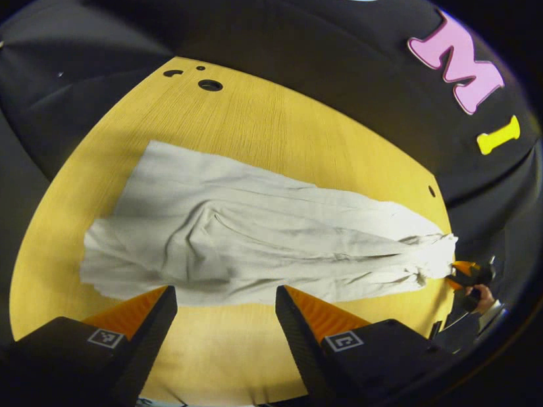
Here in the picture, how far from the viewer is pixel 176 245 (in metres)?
0.20

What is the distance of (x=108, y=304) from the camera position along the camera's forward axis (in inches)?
5.46

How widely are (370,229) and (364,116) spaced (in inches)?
15.92

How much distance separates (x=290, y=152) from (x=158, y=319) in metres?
0.33

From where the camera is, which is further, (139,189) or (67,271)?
(139,189)

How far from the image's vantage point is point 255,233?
24.8 cm

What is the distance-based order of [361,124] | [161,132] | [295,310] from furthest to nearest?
[361,124], [161,132], [295,310]

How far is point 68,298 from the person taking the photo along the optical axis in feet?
0.38

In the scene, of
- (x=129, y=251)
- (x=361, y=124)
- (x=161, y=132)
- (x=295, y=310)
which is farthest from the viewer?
(x=361, y=124)

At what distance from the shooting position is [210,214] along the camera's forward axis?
0.23 meters

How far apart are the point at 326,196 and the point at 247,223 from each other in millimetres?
150

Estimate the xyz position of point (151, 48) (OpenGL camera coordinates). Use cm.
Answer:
(-25.9, 42.5, -30.8)

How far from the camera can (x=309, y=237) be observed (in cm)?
27.9

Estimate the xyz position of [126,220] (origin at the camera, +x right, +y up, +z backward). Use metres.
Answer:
(-0.150, -0.022, -0.182)

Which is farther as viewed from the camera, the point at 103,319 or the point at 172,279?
the point at 172,279

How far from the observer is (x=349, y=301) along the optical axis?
0.27m

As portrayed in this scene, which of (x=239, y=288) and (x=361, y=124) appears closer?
(x=239, y=288)

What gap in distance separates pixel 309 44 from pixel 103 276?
0.58 meters

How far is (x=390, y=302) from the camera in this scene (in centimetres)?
32.1

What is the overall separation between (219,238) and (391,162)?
574 millimetres

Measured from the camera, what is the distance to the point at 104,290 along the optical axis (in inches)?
5.61

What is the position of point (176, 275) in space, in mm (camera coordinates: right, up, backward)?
(-92, -85, -185)

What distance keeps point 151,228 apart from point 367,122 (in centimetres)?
64.4
